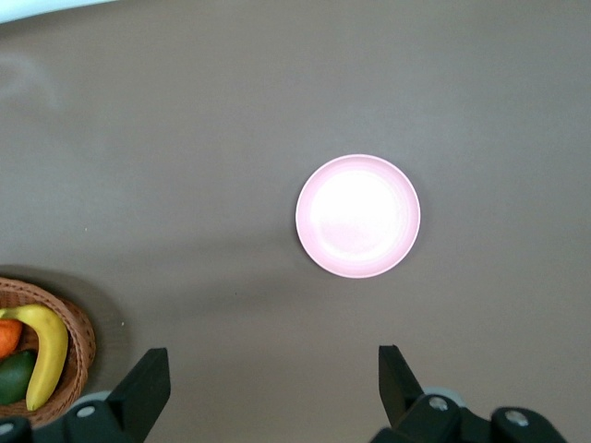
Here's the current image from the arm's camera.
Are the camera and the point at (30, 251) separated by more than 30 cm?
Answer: Yes.
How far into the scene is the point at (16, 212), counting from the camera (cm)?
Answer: ~63.0 cm.
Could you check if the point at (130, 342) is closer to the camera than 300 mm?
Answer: No.
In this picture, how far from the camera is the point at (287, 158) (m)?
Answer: ~0.595 m.
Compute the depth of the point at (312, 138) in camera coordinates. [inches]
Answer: ~23.2 in.
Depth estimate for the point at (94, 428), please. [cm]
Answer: ~9.6 cm.
